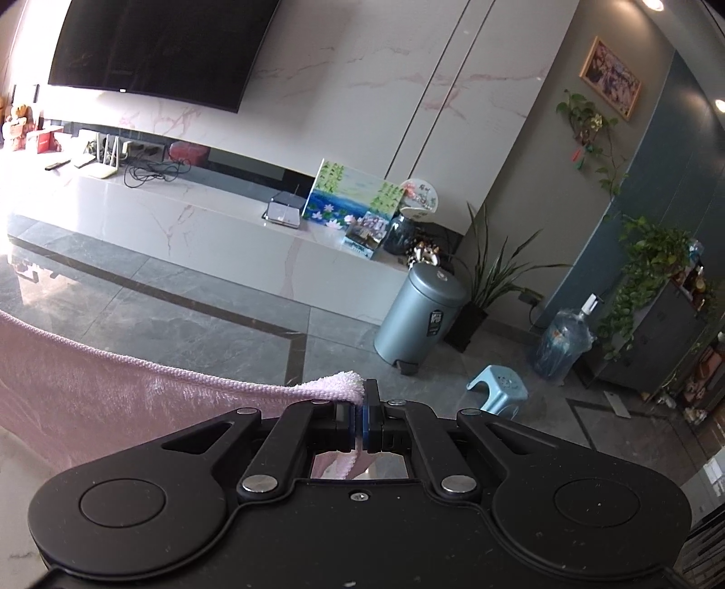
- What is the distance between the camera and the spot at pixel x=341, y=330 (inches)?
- 55.4 in
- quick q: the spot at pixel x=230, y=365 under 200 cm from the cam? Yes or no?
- yes
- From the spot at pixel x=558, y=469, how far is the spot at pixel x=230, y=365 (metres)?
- 1.099 m
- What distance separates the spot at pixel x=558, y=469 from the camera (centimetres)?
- 5.7 cm
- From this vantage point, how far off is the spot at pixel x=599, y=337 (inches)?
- 72.5 in
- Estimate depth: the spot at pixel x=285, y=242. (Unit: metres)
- 1.276 m
